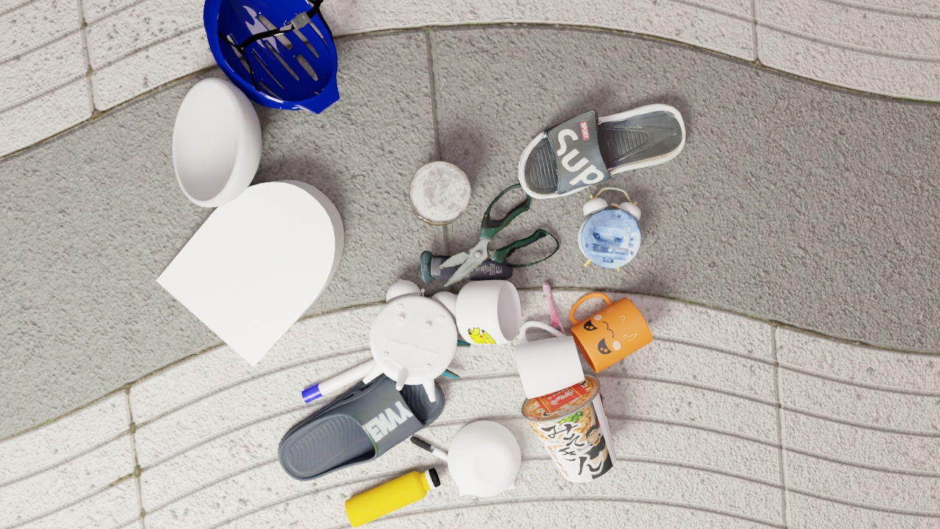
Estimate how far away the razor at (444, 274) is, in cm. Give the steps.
Edge pixels: (419, 267), (513, 267)
Actual span parallel to the image plane ≈ 14.0 cm
Apparent span = 513 - 419 = 94 px
Focal length ≈ 670 px
Depth = focal length × actual span / apparent span = 670 × 14.0 / 94 = 99.8 cm
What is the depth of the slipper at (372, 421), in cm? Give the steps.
Edge pixels: (288, 473), (435, 382)
Actual span parallel to the image plane ≈ 25.5 cm
Apparent span = √((435 - 288)² + (473 - 382)²) = 173 px
Depth = focal length × actual span / apparent span = 670 × 25.5 / 173 = 98.8 cm
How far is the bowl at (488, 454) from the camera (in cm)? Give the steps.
Edge pixels: (483, 420), (483, 497)
Actual span parallel to the image plane ≈ 11.7 cm
Apparent span = 497 - 420 = 77 px
Depth = focal length × actual span / apparent span = 670 × 11.7 / 77 = 101.8 cm
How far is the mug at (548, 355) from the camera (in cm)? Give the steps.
Edge pixels: (530, 320), (552, 393)
Actual span parallel to the image plane ≈ 11.3 cm
Apparent span = √((552 - 530)² + (393 - 320)²) = 76 px
Depth = focal length × actual span / apparent span = 670 × 11.3 / 76 = 99.6 cm
